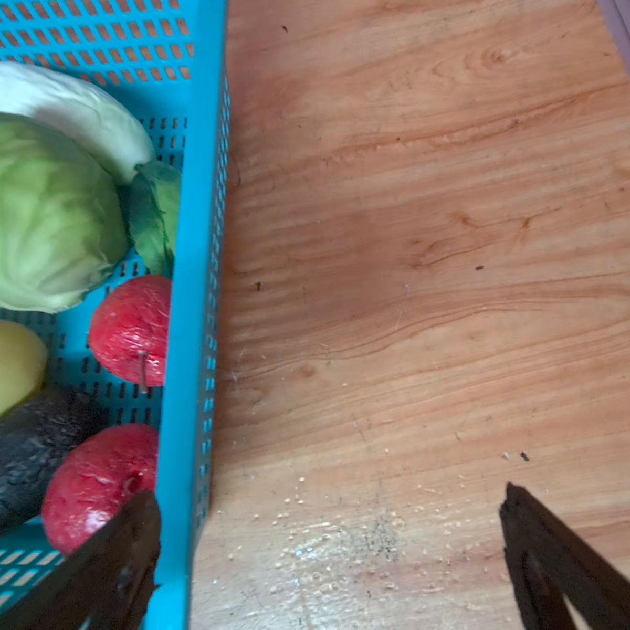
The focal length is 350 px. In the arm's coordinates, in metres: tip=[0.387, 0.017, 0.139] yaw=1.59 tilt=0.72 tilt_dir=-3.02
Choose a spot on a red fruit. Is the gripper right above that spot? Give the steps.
Red fruit: pixel (96, 479)
Where the gripper would land: (347, 446)
Offset right in the picture ≈ -0.114 m
Offset up in the picture ≈ -0.007 m
Picture right, in the arm's axes = (cos(yaw), sin(yaw)) = (cos(1.59), sin(1.59)) = (-0.019, 1.000)
Picture up, in the arm's axes = (-sin(yaw), cos(yaw)) = (-1.000, -0.019)
Move = offset right × picture right + offset up × picture up = -0.114 × (-0.019, 1.000) + (-0.007) × (-1.000, -0.019) = (0.009, -0.114) m
Goal = tip + move = (0.387, 0.017) + (0.009, -0.114) = (0.396, -0.097) m
Distance to move = √(0.009² + (-0.114)²) = 0.114 m
Lined up (within 0.02 m)? 0.114 ≥ 0.02, so no
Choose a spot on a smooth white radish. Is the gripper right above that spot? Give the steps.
Smooth white radish: pixel (59, 109)
Where the gripper would land: (347, 446)
Offset right in the picture ≈ -0.173 m
Offset up in the picture ≈ 0.191 m
Picture right, in the arm's axes = (cos(yaw), sin(yaw)) = (cos(1.59), sin(1.59)) = (-0.019, 1.000)
Picture up, in the arm's axes = (-sin(yaw), cos(yaw)) = (-1.000, -0.019)
Move = offset right × picture right + offset up × picture up = -0.173 × (-0.019, 1.000) + 0.191 × (-1.000, -0.019) = (-0.188, -0.177) m
Goal = tip + move = (0.387, 0.017) + (-0.188, -0.177) = (0.199, -0.160) m
Distance to move = √((-0.188)² + (-0.177)²) = 0.258 m
Lined up (within 0.02 m)? 0.258 ≥ 0.02, so no
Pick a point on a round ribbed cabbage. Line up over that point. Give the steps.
Round ribbed cabbage: pixel (15, 213)
Where the gripper would land: (347, 446)
Offset right in the picture ≈ -0.151 m
Offset up in the picture ≈ 0.107 m
Picture right, in the arm's axes = (cos(yaw), sin(yaw)) = (cos(1.59), sin(1.59)) = (-0.019, 1.000)
Picture up, in the arm's axes = (-sin(yaw), cos(yaw)) = (-1.000, -0.019)
Move = offset right × picture right + offset up × picture up = -0.151 × (-0.019, 1.000) + 0.107 × (-1.000, -0.019) = (-0.104, -0.153) m
Goal = tip + move = (0.387, 0.017) + (-0.104, -0.153) = (0.283, -0.136) m
Distance to move = √((-0.104)² + (-0.153)²) = 0.185 m
Lined up before the move (within 0.02 m)? 0.185 ≥ 0.02, so no
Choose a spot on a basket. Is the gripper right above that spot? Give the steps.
Basket: pixel (190, 273)
Where the gripper would land: (347, 446)
Offset right in the picture ≈ -0.052 m
Offset up in the picture ≈ 0.068 m
Picture right, in the arm's axes = (cos(yaw), sin(yaw)) = (cos(1.59), sin(1.59)) = (-0.019, 1.000)
Picture up, in the arm's axes = (-sin(yaw), cos(yaw)) = (-1.000, -0.019)
Move = offset right × picture right + offset up × picture up = -0.052 × (-0.019, 1.000) + 0.068 × (-1.000, -0.019) = (-0.067, -0.053) m
Goal = tip + move = (0.387, 0.017) + (-0.067, -0.053) = (0.320, -0.036) m
Distance to move = √((-0.067)² + (-0.053)²) = 0.085 m
Lined up (within 0.02 m)? 0.085 ≥ 0.02, so no
